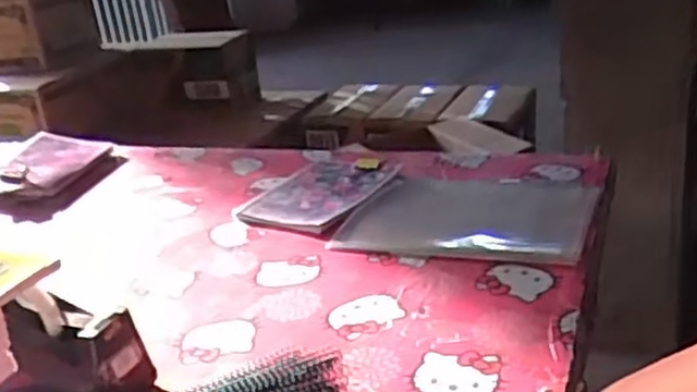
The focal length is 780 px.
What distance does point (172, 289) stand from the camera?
3.106 feet

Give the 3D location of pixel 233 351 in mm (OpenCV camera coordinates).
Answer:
(-120, 161, 809)

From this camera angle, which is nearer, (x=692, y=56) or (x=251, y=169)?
(x=251, y=169)

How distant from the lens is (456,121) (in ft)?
8.78

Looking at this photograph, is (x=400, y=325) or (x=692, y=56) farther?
(x=692, y=56)

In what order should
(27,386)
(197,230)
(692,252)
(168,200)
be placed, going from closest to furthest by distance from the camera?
(27,386) → (197,230) → (168,200) → (692,252)

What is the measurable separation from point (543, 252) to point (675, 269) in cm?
137.4

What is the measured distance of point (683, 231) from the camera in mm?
2021

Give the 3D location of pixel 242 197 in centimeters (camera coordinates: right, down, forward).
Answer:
(-16.6, 0.3, 121.8)

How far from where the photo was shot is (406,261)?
36.89 inches

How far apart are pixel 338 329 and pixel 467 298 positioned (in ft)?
0.48

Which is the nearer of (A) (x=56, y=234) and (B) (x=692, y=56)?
(A) (x=56, y=234)

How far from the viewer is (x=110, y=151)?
4.766 feet

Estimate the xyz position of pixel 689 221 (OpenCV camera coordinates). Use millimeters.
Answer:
(859, 64, 2002)

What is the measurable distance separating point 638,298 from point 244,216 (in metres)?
1.43

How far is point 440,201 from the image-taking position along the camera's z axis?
3.620 ft

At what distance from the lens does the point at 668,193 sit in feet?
6.86

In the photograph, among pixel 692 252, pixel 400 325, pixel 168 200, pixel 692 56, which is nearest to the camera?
pixel 400 325

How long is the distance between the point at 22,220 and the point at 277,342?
596 mm

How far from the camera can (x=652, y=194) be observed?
2088 millimetres

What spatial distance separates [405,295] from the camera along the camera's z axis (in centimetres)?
87.1

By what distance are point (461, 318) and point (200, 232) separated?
0.43 meters

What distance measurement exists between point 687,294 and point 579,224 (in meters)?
1.37
